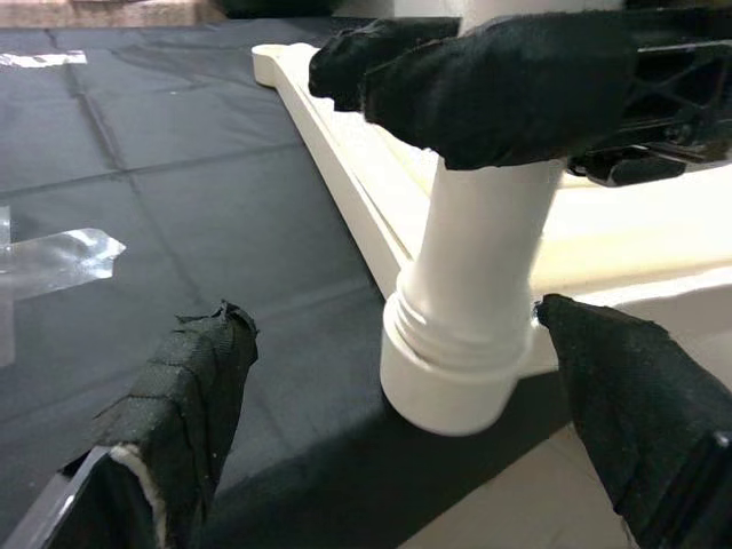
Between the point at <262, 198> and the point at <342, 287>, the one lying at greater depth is the point at <262, 198>.
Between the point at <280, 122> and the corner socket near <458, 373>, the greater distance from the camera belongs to the point at <280, 122>.
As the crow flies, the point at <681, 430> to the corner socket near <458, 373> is 109mm.
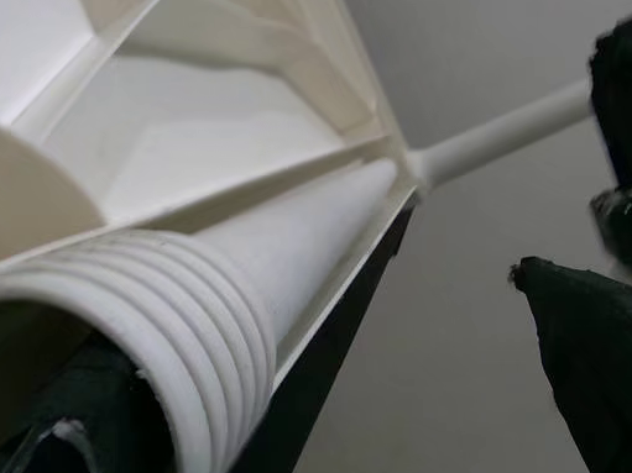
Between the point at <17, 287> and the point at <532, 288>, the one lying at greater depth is the point at <532, 288>.
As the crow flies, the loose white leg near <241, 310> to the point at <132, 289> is 17mm.
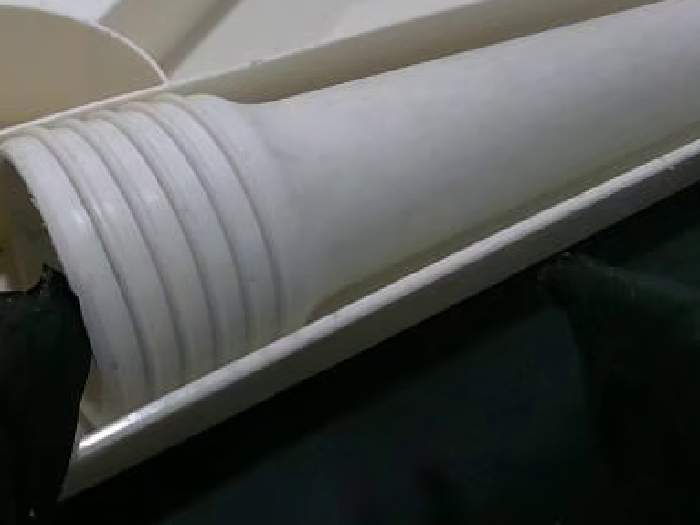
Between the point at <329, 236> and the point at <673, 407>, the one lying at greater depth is the point at <329, 236>.
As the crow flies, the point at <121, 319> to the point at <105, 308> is 3mm.
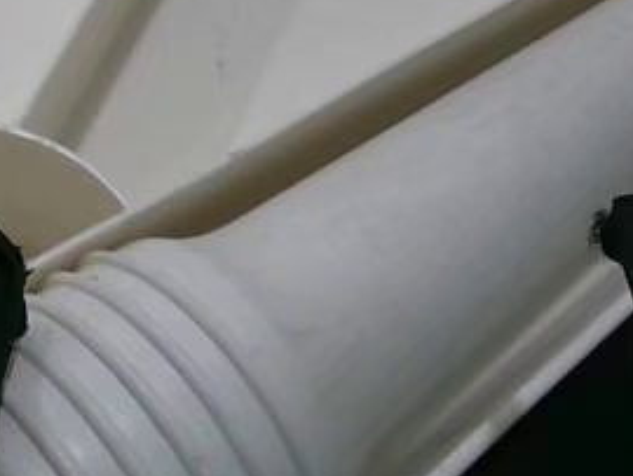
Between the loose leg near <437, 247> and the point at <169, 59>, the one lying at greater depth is the point at <169, 59>.
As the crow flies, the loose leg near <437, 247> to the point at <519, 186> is 19mm.
